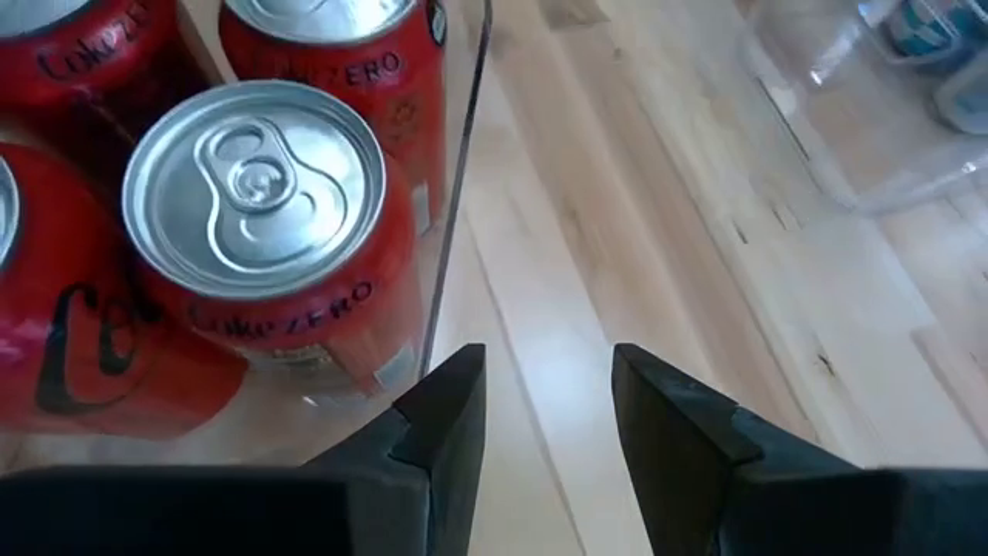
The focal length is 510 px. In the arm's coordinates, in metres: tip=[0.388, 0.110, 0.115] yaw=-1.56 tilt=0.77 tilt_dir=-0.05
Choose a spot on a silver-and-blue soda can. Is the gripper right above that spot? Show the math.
Silver-and-blue soda can: at (934, 28)
Going straight down, the gripper lands at: (508, 430)
Gap right in the image ≈ 0.262 m
Gap up in the image ≈ 0.239 m
Image right, in the arm's axes = (cos(yaw), sin(yaw)) = (cos(-1.56), sin(-1.56)) = (0.011, -1.000)
Image up, in the arm's axes = (-sin(yaw), cos(yaw)) = (1.000, 0.011)
Move = gap right × image right + gap up × image up = 0.262 × (0.011, -1.000) + 0.239 × (1.000, 0.011) = (0.242, -0.259) m
Goal = tip + move = (0.388, 0.110) + (0.242, -0.259) = (0.630, -0.149) m
Distance to move = √(0.242² + (-0.259)²) = 0.354 m
Lined up (within 0.02 m)? 0.354 ≥ 0.02, so no
